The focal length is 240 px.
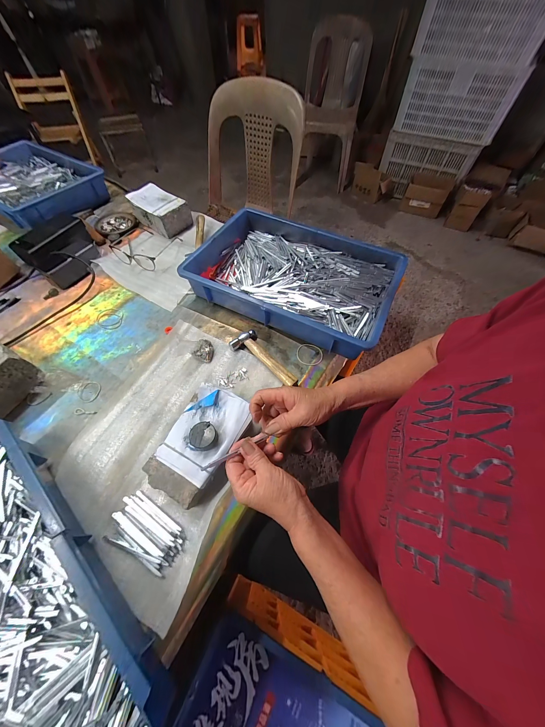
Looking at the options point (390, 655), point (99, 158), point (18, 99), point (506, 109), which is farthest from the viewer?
point (99, 158)

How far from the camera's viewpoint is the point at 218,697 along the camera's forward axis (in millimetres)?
428

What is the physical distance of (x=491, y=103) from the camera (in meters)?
1.060

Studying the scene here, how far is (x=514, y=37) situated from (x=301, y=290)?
4.740 ft

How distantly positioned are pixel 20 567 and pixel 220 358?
377mm

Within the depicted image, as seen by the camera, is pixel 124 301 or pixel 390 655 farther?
pixel 124 301

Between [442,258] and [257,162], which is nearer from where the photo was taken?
[257,162]

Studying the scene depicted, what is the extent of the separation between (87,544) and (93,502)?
0.050m

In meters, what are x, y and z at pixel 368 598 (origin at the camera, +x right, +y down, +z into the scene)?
(0.093, 0.228, 0.235)

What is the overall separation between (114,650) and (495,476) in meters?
0.369

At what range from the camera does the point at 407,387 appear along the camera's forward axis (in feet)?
1.123

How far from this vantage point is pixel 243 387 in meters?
0.458

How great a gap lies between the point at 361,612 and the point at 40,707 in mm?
334

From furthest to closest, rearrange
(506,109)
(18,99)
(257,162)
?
(18,99), (506,109), (257,162)

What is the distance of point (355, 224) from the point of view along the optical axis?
1456mm

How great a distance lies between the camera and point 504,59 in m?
0.963

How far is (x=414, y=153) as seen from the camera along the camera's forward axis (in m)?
1.322

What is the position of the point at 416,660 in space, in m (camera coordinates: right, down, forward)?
(0.119, 0.246, 0.200)

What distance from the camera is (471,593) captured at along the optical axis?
15.8cm

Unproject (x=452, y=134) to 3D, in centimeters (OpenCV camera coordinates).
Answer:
(88.8, -112.9, 119.3)

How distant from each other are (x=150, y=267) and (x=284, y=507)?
2.016 feet

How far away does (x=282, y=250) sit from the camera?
60.0 cm

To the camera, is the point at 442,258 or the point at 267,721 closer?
the point at 267,721
